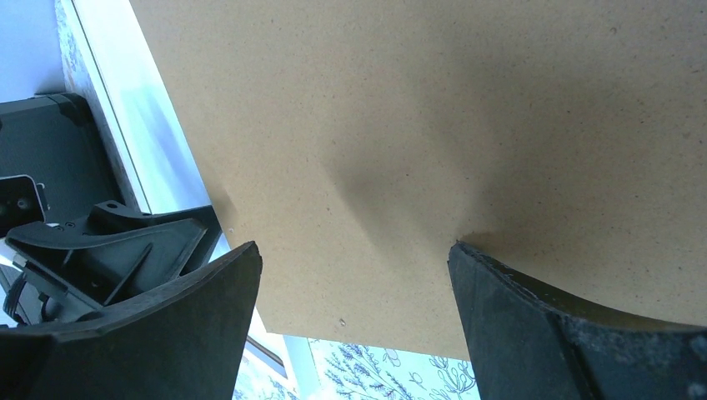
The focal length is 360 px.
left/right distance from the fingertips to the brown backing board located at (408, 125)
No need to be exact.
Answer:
Best guess: 0.02 metres to the right.
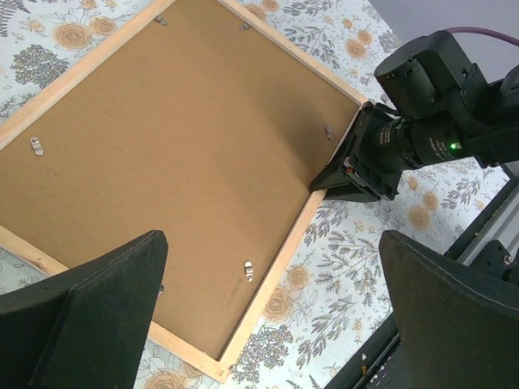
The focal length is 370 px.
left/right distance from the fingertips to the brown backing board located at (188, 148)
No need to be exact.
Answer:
Best guess: 0.11 metres to the left.
